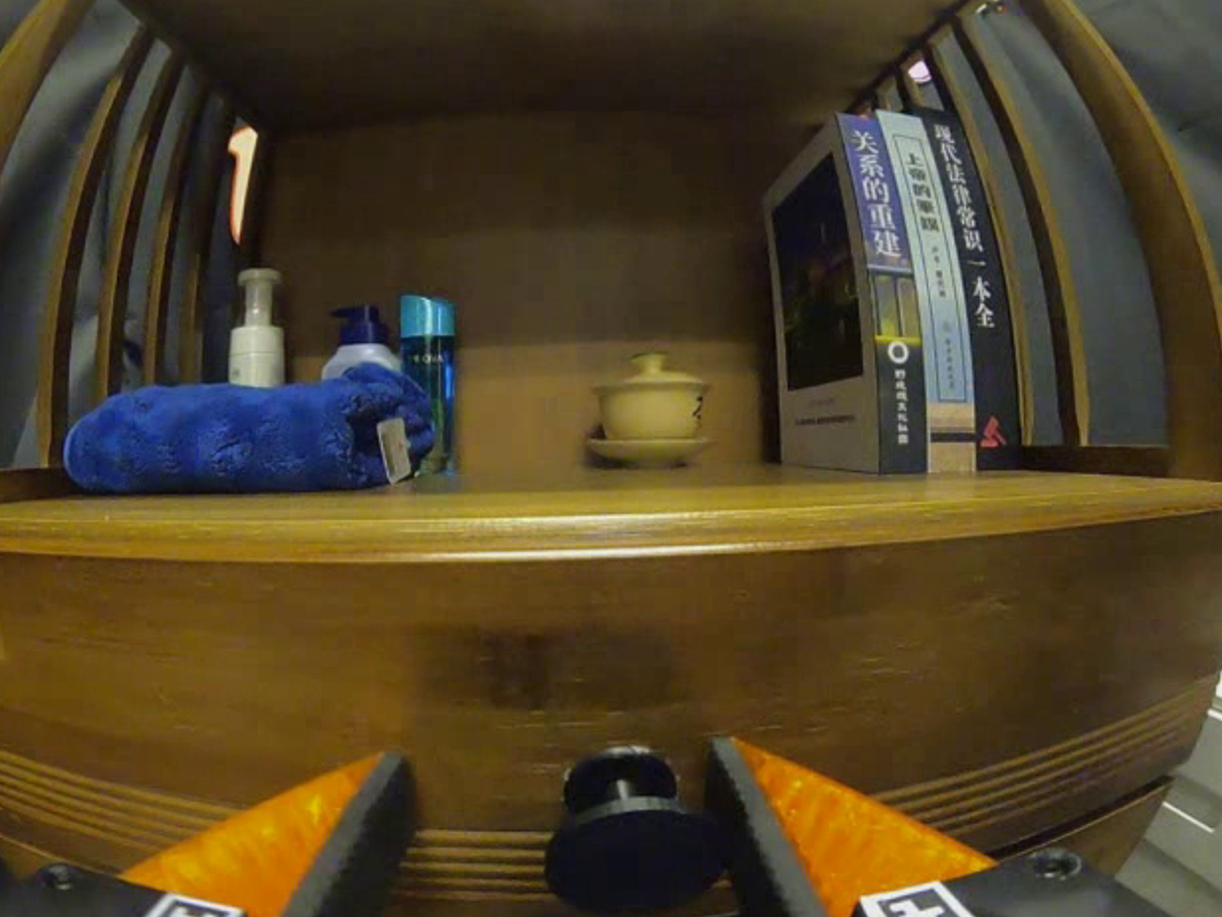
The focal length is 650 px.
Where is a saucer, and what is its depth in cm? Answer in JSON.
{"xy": [645, 453], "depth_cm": 48.8}
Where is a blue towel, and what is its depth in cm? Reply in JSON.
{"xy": [169, 439], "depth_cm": 28.4}
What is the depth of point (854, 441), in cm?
36.5
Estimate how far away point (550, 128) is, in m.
0.555
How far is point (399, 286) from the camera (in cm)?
58.3
